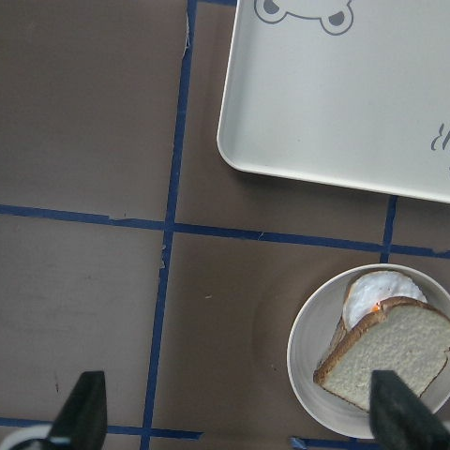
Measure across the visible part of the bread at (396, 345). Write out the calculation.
Real size ≈ 13.4 cm
Endpoints: (350, 401), (430, 305)
Size in the image = √((430 - 350)² + (401 - 305)²) = 125 px
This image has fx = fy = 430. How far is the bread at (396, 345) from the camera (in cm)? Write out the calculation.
Distance from the camera = focal length × real size / size in the image = 430 × 13.4 / 125 = 46.1 cm
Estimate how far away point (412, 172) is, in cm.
47.2
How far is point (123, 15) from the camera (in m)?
0.44
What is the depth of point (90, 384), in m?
0.14
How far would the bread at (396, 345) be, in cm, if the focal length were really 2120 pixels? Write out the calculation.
Distance from the camera = focal length × real size / size in the image = 2120 × 13.4 / 125 = 227.3 cm
